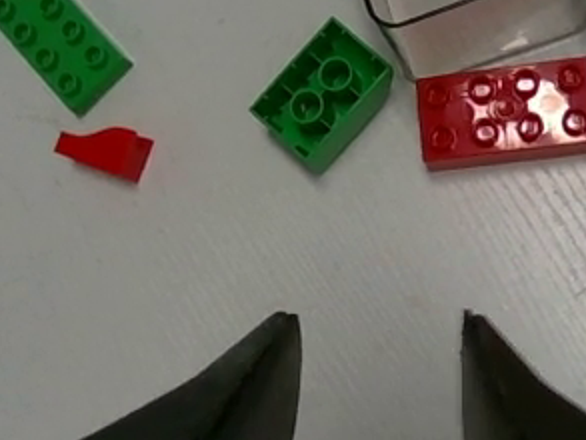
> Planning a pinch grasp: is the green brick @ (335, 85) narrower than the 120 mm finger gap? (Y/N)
Y.
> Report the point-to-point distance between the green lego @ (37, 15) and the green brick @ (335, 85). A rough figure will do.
Roughly 138 mm.
